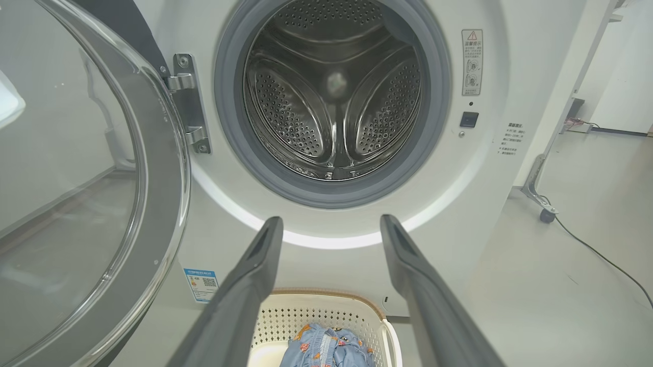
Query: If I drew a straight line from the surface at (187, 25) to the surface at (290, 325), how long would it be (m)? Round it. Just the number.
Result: 0.52
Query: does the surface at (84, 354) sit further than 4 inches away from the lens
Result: Yes.
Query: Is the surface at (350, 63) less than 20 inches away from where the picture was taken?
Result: No.
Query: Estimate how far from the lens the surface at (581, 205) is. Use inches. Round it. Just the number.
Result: 44
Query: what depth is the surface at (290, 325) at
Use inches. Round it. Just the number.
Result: 20
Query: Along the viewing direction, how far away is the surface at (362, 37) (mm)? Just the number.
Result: 564
